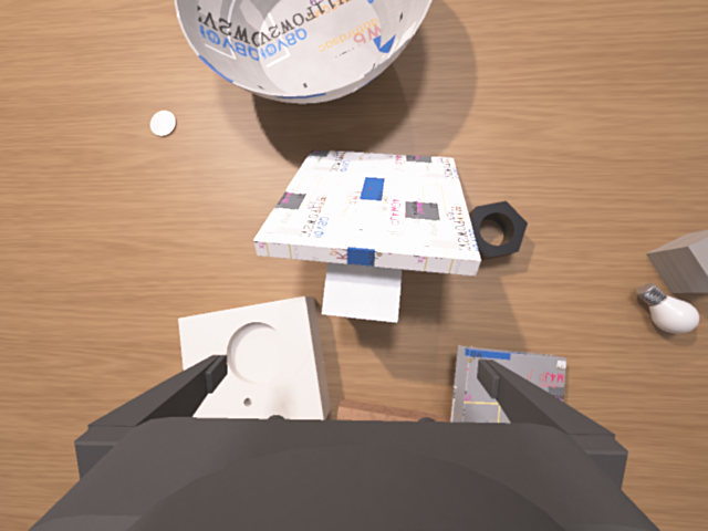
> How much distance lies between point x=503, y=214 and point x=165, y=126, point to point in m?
0.296
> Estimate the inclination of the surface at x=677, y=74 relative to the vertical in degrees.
90
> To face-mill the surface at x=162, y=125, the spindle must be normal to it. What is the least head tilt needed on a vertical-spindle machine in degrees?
0
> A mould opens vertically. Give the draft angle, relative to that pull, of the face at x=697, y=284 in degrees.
0
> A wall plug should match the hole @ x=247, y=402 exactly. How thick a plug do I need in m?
0.006
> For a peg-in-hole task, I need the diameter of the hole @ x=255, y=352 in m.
0.044
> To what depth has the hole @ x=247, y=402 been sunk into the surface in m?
0.008
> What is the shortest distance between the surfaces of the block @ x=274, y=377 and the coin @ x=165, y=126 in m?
0.165
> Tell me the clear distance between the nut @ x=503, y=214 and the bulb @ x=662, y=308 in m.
0.089
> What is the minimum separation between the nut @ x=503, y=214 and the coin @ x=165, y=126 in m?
0.267
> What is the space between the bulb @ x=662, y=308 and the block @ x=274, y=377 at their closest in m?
0.233
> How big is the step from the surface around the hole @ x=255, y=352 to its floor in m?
0.007
